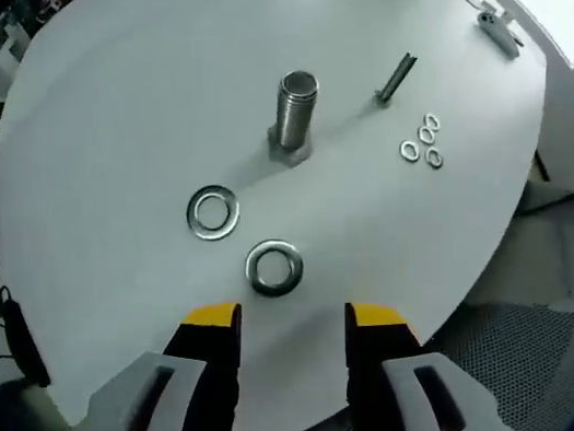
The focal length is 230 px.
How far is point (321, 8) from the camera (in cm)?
21.3
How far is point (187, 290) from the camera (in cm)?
13.6
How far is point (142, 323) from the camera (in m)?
0.127
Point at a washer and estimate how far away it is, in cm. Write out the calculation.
Position in the image: (212, 191)
Edges: (213, 185), (213, 240)
Size in the image = 240 - 185 = 55 px
Actual size: about 3.7 cm
Depth = focal length * actual size / size in the image = 230 * 3.7 / 55 = 15.5 cm
